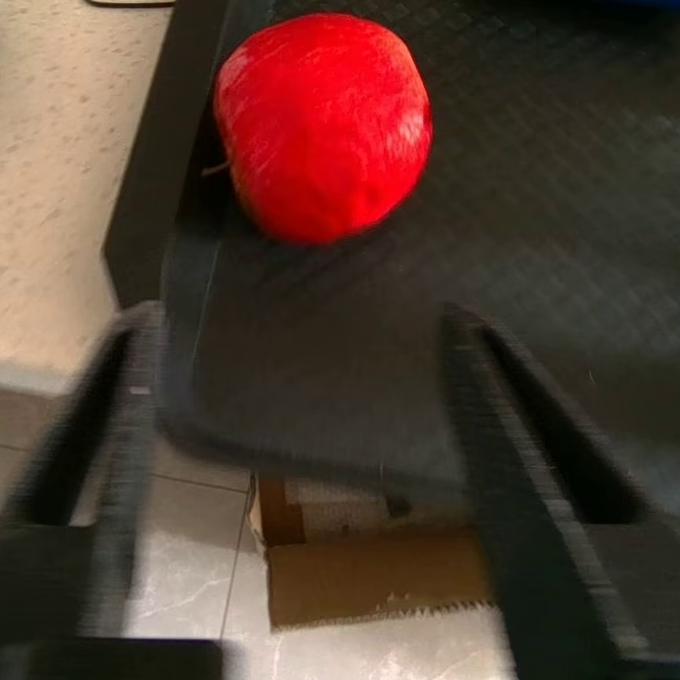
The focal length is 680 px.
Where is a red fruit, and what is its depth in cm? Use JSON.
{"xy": [323, 124], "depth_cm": 21.8}
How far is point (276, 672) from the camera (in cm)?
100.2
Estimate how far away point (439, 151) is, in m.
0.294
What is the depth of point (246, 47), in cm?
23.7
